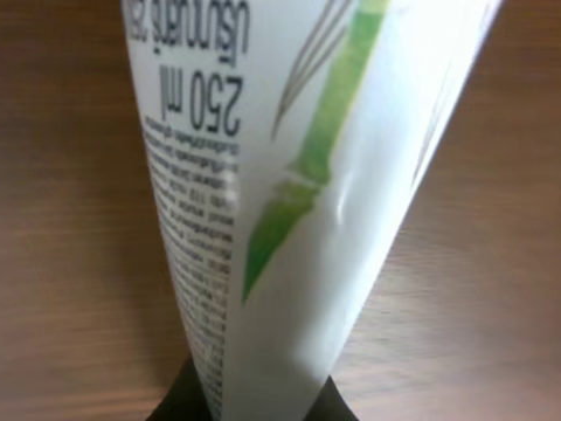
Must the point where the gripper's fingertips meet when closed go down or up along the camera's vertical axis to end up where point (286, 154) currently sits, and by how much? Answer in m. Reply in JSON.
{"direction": "up", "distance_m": 0.044}

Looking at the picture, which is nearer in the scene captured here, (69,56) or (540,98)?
(69,56)

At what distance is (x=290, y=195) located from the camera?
7.0 cm

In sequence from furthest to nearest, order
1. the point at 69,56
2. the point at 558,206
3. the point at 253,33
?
the point at 558,206
the point at 69,56
the point at 253,33

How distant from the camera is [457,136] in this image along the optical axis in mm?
140

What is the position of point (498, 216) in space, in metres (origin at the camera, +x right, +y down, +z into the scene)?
(0.087, 0.003, 0.159)

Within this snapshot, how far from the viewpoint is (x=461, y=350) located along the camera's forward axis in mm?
183

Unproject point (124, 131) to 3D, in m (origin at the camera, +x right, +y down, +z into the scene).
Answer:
(-0.046, -0.023, 0.107)

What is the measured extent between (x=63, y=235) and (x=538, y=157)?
174mm

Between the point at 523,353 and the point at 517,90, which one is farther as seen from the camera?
the point at 523,353

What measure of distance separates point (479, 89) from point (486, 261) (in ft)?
0.237

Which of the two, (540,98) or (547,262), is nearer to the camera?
(540,98)

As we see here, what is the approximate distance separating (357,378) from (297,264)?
0.121 meters

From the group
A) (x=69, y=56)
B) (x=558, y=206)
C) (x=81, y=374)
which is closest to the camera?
(x=69, y=56)

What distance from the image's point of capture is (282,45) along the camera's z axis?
6.2 centimetres

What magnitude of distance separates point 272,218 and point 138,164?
6.2cm

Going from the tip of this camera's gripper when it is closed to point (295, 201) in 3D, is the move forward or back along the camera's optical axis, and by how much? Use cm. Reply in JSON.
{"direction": "back", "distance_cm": 2.4}

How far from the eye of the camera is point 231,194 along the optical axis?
6.6cm

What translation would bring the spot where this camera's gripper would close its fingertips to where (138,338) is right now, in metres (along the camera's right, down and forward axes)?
(-0.043, 0.012, 0.039)

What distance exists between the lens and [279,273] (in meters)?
0.071

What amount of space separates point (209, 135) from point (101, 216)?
0.069m

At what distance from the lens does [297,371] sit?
72 mm

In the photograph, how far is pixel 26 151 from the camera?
0.101 meters

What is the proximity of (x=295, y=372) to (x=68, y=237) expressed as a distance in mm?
84

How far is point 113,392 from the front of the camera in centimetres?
13.9

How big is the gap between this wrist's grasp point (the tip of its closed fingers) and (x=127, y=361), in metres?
0.067

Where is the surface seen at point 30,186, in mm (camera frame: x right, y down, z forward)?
(-73, -7, 105)
